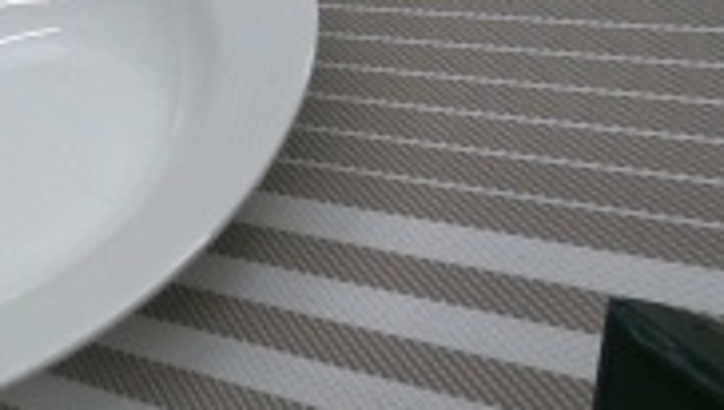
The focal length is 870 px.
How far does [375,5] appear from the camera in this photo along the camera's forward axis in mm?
280

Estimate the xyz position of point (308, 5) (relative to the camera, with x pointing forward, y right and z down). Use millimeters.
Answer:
(225, -14, -50)

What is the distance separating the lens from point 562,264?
0.21 m

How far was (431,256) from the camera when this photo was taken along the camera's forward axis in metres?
0.22

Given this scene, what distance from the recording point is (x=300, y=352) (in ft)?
0.67

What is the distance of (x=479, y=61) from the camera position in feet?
0.84

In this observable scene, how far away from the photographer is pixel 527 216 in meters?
0.22

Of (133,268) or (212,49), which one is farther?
(212,49)

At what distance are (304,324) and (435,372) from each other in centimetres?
3.4

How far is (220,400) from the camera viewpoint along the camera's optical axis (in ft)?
0.65

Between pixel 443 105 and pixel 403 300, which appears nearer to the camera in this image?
pixel 403 300

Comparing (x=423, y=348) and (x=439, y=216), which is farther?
(x=439, y=216)

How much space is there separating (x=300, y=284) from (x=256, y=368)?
0.03 metres

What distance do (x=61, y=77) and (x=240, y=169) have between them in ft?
0.34

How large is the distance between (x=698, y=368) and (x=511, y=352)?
11.2 centimetres

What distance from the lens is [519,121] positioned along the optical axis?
0.790 feet

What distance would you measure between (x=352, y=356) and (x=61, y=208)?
95 millimetres

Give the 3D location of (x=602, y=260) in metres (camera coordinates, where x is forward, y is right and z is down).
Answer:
(0.209, 0.054, 0.013)

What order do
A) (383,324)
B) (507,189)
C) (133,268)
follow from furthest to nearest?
(507,189) → (383,324) → (133,268)

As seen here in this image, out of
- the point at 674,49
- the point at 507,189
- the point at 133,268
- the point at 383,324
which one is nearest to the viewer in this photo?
the point at 133,268

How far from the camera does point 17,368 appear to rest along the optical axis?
16.7 centimetres

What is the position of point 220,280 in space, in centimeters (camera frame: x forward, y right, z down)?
(22.1, -3.7, 2.0)

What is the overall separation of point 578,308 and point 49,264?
0.436 feet
